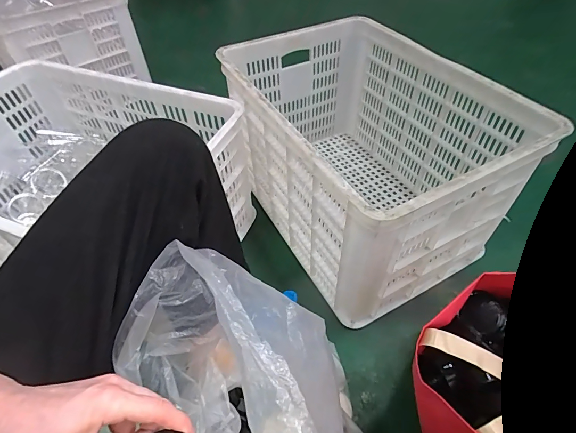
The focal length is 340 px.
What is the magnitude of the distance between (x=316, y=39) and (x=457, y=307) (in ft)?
2.277

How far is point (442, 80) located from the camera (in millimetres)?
706

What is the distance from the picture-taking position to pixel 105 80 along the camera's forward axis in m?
0.773

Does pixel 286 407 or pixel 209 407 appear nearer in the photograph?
pixel 286 407

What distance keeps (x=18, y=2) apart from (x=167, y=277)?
105.4 cm

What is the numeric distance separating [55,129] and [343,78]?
2.541ft

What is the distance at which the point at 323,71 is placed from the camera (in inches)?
36.29

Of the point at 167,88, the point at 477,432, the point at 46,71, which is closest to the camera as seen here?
the point at 477,432

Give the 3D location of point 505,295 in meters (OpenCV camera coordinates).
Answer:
(0.312, 0.113, 0.481)

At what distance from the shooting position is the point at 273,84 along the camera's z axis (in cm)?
88.0

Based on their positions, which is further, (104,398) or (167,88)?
(167,88)

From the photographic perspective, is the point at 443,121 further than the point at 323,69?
No

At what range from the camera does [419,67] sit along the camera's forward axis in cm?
74.6

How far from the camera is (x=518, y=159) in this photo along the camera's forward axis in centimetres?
49.0

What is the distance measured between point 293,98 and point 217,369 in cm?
70.9

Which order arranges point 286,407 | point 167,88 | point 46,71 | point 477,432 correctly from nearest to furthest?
1. point 286,407
2. point 477,432
3. point 167,88
4. point 46,71

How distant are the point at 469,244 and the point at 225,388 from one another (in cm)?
52.2

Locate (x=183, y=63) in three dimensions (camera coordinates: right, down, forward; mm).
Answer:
(-488, -715, 1598)

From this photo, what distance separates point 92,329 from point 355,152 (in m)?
0.870

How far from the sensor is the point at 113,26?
1.070 meters

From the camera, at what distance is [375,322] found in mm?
695

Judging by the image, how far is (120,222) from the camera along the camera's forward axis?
0.374m

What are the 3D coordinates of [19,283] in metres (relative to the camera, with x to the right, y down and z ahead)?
(-0.260, 0.065, 0.336)
